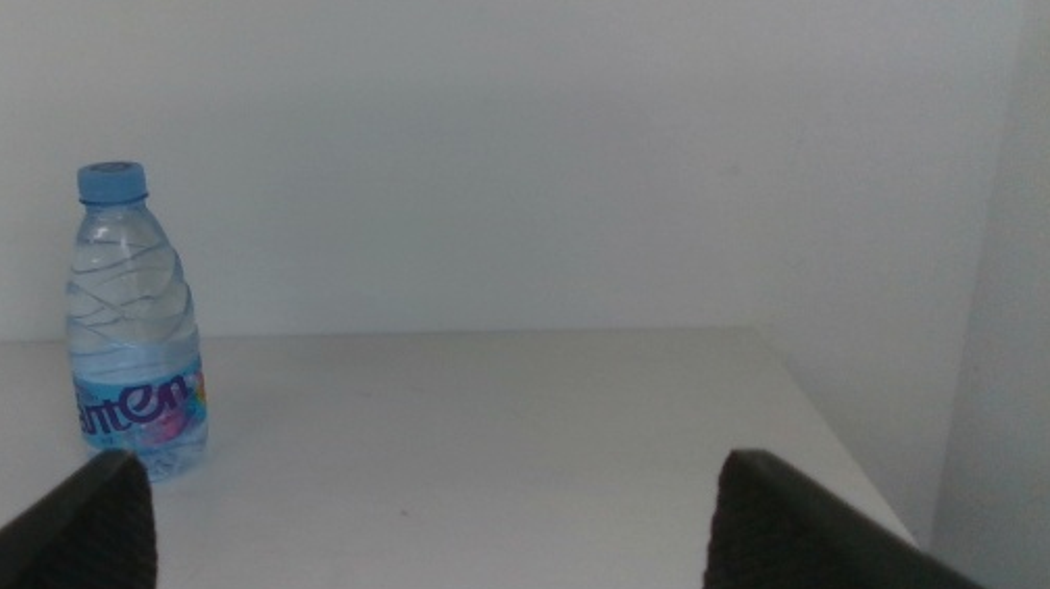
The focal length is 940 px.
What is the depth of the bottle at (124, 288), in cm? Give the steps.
True size ≈ 16.3 cm
Edge pixels: (107, 162), (152, 479)
Size in pixels = √((152 - 107)² + (479 - 162)²) = 320 px
Depth = focal length · true size / size in pixels = 940 · 16.3 / 320 = 47.9 cm
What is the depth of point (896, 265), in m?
0.631
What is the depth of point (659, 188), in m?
0.622
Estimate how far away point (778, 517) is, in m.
0.100
